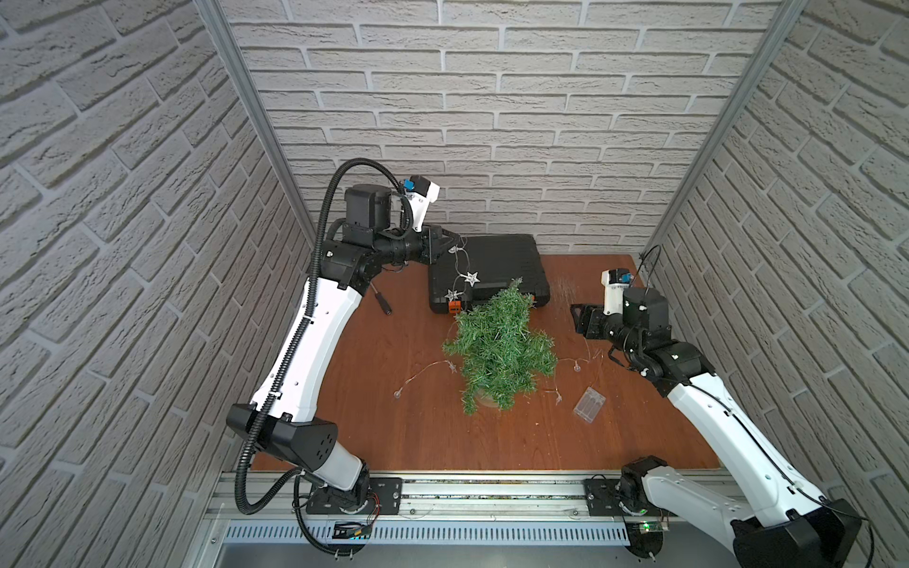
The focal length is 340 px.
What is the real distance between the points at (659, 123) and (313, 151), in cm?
95.0
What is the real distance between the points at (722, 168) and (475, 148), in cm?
66.3
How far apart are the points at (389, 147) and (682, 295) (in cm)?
99.1
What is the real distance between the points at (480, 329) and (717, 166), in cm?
81.4
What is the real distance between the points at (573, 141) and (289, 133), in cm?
77.5
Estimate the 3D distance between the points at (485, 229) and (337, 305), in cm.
81.4
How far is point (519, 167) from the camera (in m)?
1.015
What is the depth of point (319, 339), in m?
0.436
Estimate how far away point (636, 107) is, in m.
0.878
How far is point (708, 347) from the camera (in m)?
0.956
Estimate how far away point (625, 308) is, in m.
0.581
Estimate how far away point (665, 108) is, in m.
0.875
